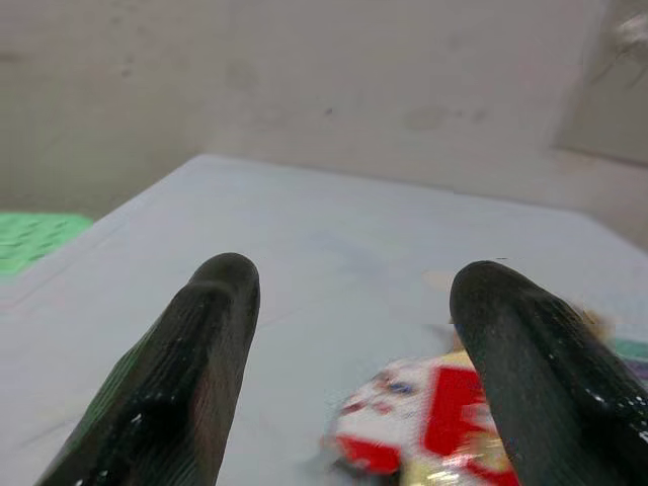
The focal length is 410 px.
Input: Give the depth of the surface at (398,99) relative to the camera.
Output: That's 868 millimeters.
Input: Looking at this photo, what's the depth of the surface at (340,462)?
Output: 211 millimeters.
Input: What is the depth value of the surface at (494,148)?
Output: Roughly 904 millimeters from the viewpoint.
Input: Please tell me the depth of the surface at (107,64) as seen from the camera.
Output: The depth is 844 millimeters.
Input: How far away does the surface at (11,408) sit from the point where this was shot?
Output: It's roughly 210 millimeters from the lens.
Input: Could you check which is nearer to the camera, the surface at (288,37) or the surface at (3,472)?
Output: The surface at (3,472) sits closer.
